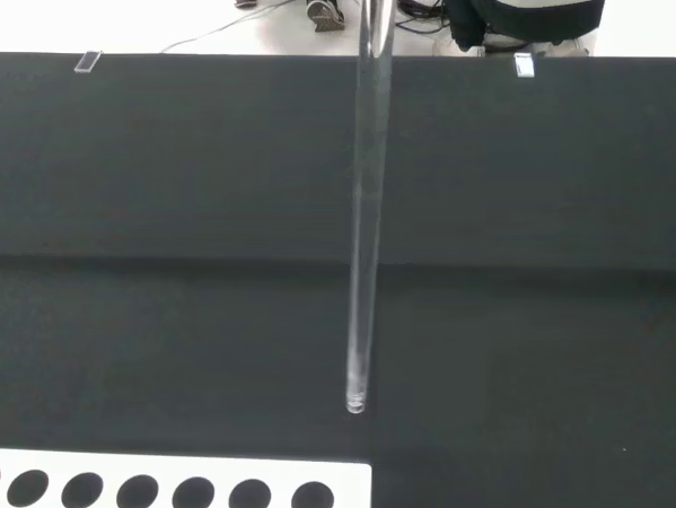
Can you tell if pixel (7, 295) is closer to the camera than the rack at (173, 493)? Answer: no
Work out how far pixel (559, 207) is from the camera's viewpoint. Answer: It's roughly 626 millimetres from the lens.
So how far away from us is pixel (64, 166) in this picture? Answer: 685 millimetres from the camera.
